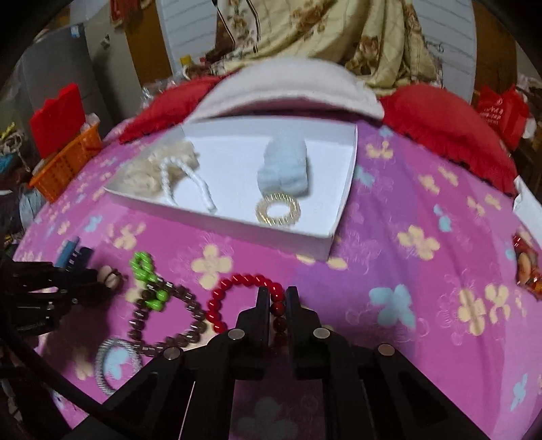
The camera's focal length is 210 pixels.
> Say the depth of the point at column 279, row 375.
0.112 metres
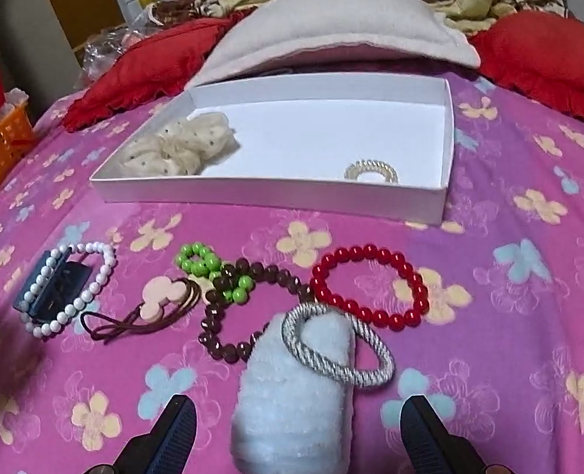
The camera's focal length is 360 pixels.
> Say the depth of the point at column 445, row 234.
0.227 metres
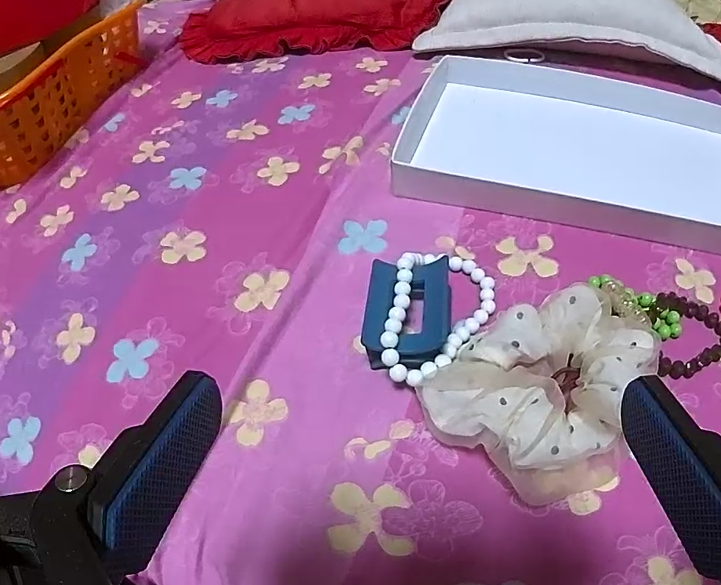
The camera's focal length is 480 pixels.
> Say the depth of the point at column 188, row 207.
0.389 metres
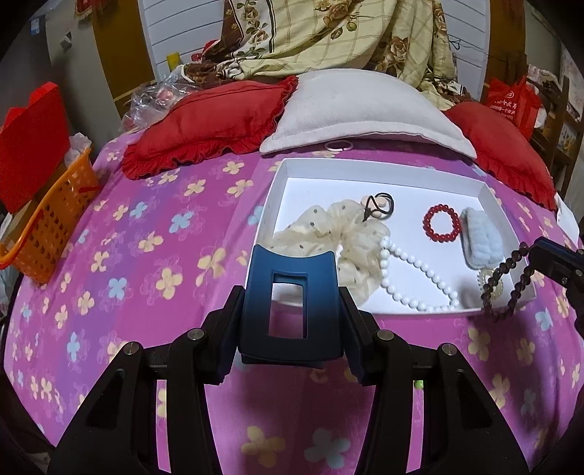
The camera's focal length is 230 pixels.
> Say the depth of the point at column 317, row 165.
0.305 metres
